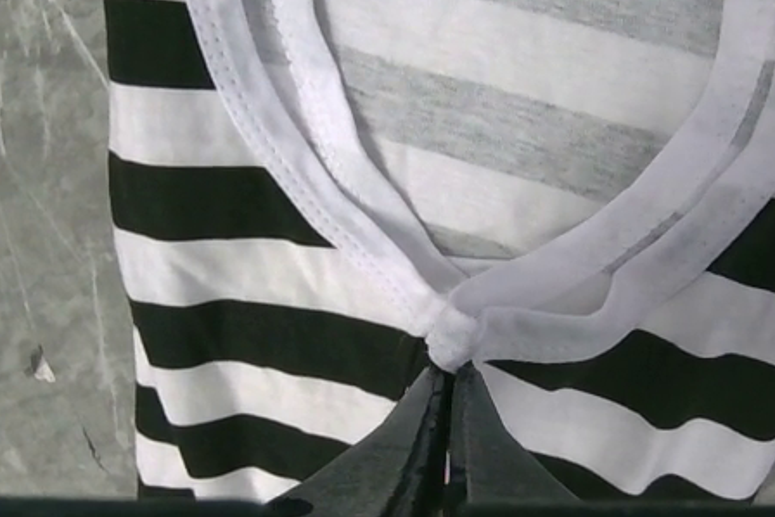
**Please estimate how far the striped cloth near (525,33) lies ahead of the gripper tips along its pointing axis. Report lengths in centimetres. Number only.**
7.1

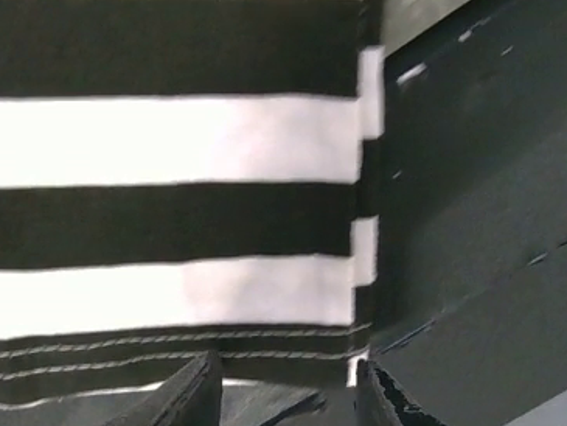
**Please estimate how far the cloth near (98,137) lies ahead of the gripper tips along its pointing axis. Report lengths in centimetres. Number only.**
2.5

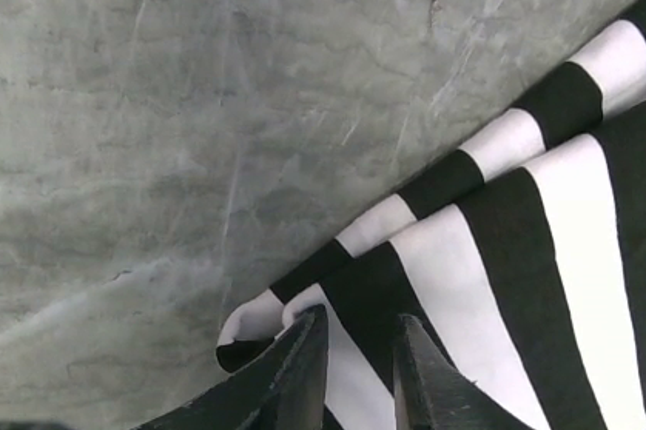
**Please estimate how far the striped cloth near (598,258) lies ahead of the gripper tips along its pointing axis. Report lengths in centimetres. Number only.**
3.1

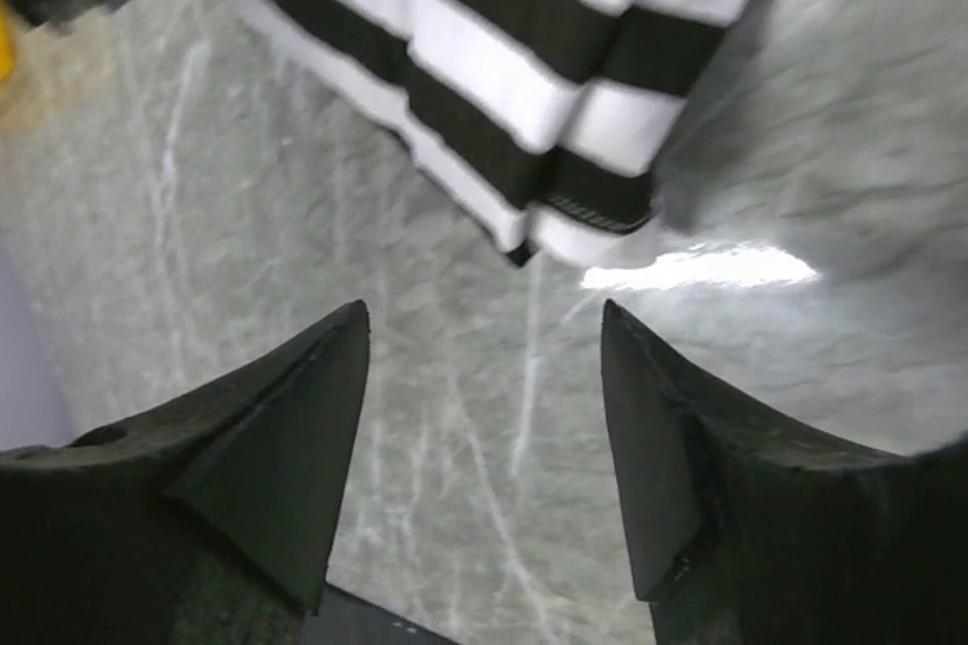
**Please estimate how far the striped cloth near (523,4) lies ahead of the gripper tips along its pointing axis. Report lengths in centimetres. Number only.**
6.1

